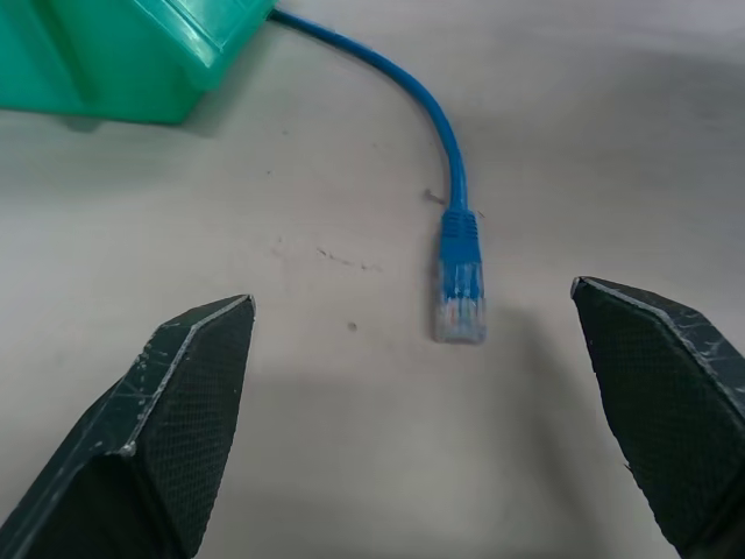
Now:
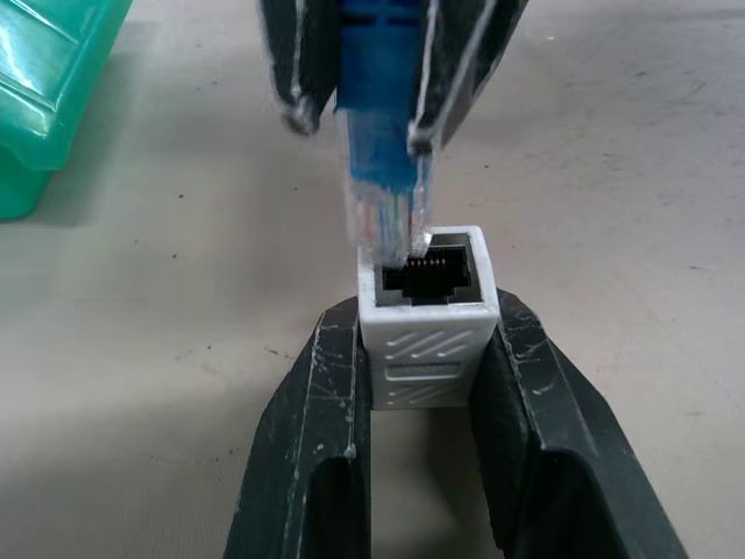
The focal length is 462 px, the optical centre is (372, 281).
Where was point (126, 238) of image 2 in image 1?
[241, 153]
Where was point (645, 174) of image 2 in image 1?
[673, 196]
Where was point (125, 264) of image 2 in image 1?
[235, 171]
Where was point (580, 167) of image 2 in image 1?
[616, 178]
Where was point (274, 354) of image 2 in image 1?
[322, 254]
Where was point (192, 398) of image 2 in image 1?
[257, 267]
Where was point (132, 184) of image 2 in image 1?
[255, 117]
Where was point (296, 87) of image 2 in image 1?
moved
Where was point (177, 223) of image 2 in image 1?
[280, 150]
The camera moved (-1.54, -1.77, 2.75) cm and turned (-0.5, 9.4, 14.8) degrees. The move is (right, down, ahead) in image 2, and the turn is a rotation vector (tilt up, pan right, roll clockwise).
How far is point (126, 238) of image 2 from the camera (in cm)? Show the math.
In image 1: (241, 153)
Lens distortion: small
Without the rotation = (241, 153) rotated by (0.5, -9.4, -14.8) degrees = (123, 190)
Parallax in y = 190 - 238 = -48 px
Pixels from centre = 190 - 281 = -91 px
Depth = (focal length * move down - pixels from centre * move ahead) / parallax = (462 * (-1.77) - (-91) * 2.75) / (-48) = (-817.74 - (-250.25)) / (-48) = -567.49 / (-48) = 11.8 cm
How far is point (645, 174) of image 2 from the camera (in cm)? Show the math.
In image 1: (673, 196)
Lens distortion: small
Without the rotation = (673, 196) rotated by (0.5, -9.4, -14.8) degrees = (547, 140)
Parallax in x = 547 - 645 = -98 px
Pixels from centre = 547 - 372 = 175 px
Depth = (focal length * move right - pixels from centre * move ahead) / parallax = (462 * (-1.54) - 175 * 2.75) / (-98) = (-711.48 - 481.25) / (-98) = -1192.73 / (-98) = 12.2 cm
